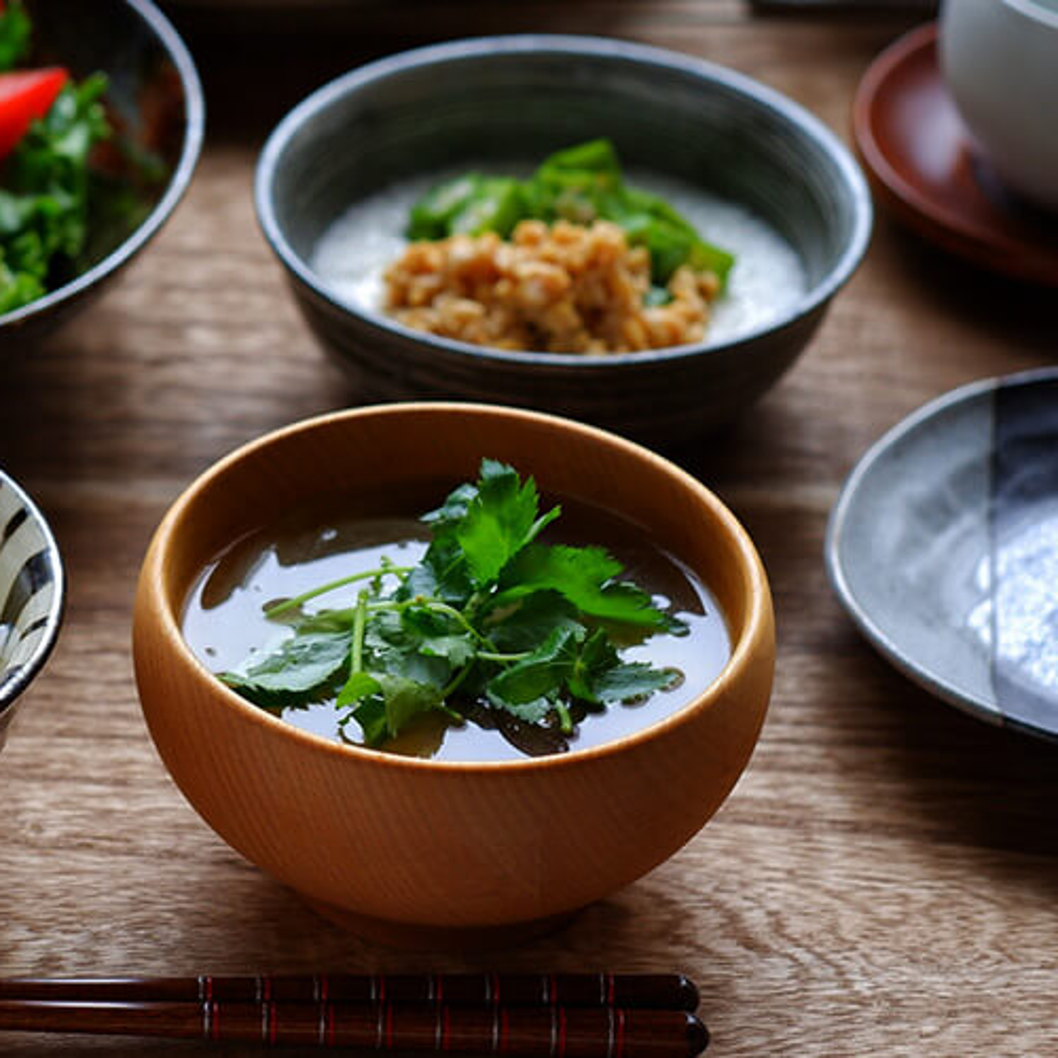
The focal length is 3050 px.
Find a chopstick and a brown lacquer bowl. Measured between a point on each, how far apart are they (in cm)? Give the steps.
Chopstick: at (183, 991), depth: about 58.5 cm
Brown lacquer bowl: at (415, 805), depth: about 54.9 cm
Difference across the image: about 5.8 cm
Depth difference = 58.5 - 54.9 = 3.6 cm
Straight-line distance = sqrt(difference across the image^2 + depth difference^2) = sqrt(5.8^2 + 3.6^2) = 6.8 cm
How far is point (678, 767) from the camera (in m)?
0.557
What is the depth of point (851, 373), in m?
0.790
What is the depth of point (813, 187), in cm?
78.2
